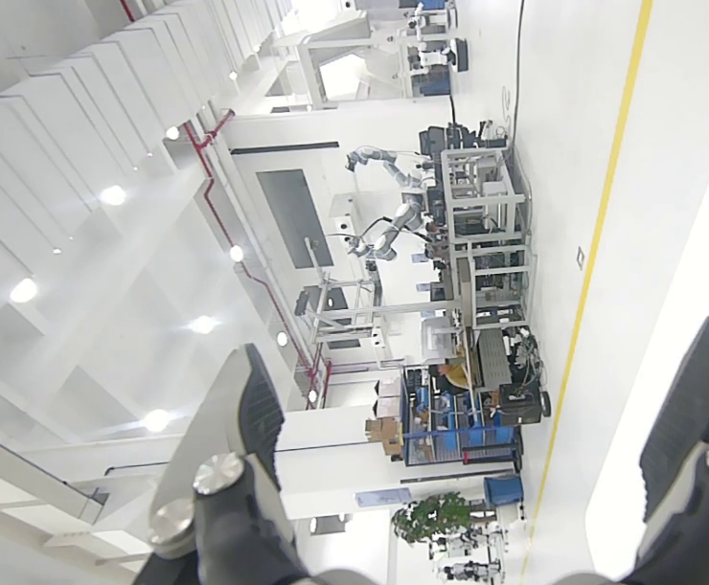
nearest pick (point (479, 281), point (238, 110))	Point (479, 281).
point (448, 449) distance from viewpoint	5.4 m.
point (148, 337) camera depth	6.1 m.
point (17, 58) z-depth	5.0 m.
